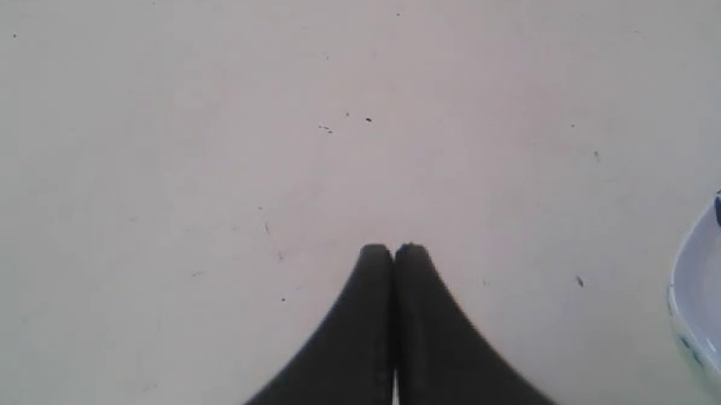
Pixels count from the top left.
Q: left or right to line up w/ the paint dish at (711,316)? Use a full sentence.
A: In this image, the paint dish at (711,316) sits on the gripper's right.
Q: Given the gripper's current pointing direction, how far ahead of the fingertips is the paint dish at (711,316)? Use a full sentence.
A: The paint dish at (711,316) lies ahead of the gripper tips, along the gripper axis, by 8.8 cm.
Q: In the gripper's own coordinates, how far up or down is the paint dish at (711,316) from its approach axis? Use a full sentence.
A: The TCP, moving up or down in the tool frame to center on the paint dish at (711,316), needs to go 7.4 cm down.
